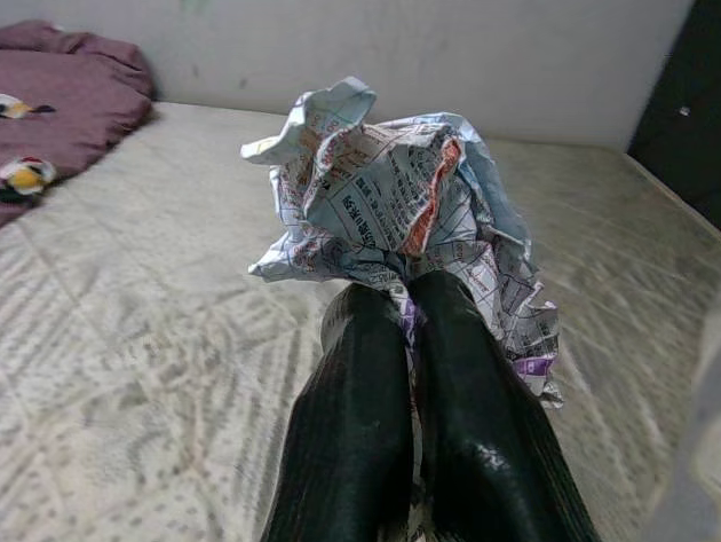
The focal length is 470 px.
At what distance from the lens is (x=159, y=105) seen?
3.826 feet

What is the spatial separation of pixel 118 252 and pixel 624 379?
69.3 cm

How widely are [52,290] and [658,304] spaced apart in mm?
849

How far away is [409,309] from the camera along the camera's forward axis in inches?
3.25

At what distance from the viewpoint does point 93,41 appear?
3.624 ft

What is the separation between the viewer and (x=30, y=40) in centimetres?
107.6

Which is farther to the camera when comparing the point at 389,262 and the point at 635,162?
the point at 635,162

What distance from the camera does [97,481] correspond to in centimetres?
40.1

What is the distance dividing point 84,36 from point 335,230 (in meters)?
1.332

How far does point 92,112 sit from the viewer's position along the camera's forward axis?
971mm

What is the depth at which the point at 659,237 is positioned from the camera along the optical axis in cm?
87.3

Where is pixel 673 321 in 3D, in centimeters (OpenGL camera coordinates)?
(45.2, -7.3, -67.1)

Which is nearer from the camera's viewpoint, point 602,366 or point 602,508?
point 602,508

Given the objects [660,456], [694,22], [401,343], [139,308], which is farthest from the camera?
[694,22]

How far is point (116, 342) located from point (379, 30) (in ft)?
3.044

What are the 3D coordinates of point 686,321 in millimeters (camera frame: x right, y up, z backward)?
(472, -73, -674)

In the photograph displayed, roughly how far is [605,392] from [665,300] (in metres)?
0.265

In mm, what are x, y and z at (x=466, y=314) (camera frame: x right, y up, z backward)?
(17, -7, -75)

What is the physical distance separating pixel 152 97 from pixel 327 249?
1.331 m

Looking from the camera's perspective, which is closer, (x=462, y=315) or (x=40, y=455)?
(x=462, y=315)

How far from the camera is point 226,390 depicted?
0.490 meters

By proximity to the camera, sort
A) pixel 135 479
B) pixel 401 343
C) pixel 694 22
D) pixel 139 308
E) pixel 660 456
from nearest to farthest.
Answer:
pixel 401 343 < pixel 135 479 < pixel 660 456 < pixel 139 308 < pixel 694 22

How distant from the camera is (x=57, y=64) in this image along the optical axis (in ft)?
3.436
